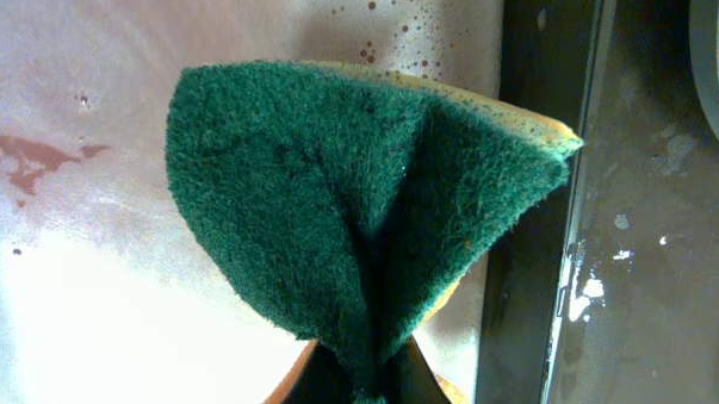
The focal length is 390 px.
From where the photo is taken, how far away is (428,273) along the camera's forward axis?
0.074m

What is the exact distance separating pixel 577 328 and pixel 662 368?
4.6cm

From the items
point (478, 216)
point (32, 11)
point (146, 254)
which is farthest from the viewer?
point (146, 254)

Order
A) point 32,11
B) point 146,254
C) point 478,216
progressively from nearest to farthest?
point 478,216
point 32,11
point 146,254

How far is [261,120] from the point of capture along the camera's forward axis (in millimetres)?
78

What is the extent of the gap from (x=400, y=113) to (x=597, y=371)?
148 millimetres

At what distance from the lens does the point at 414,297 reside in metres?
0.075

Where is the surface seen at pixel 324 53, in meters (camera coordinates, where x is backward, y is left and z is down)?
(-0.112, 0.010, -0.043)

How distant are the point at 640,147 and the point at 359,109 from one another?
0.356 feet

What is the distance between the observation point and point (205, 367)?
0.141 metres

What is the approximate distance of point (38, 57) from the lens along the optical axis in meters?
0.108

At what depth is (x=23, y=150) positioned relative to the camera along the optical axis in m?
0.115

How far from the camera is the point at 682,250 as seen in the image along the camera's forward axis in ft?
0.459

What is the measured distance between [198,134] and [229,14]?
0.156 feet

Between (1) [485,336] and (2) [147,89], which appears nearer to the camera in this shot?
(2) [147,89]

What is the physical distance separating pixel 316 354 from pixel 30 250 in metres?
0.110

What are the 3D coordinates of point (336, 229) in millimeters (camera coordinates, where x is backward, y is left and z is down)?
(-80, 5, 6)

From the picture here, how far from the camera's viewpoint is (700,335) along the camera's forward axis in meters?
0.152

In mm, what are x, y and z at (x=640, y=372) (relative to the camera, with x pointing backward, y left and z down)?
(-156, -117, 71)

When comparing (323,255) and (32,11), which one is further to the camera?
(32,11)

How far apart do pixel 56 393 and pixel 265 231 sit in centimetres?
12.3

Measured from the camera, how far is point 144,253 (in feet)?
0.416

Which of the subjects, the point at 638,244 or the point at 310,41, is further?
the point at 638,244
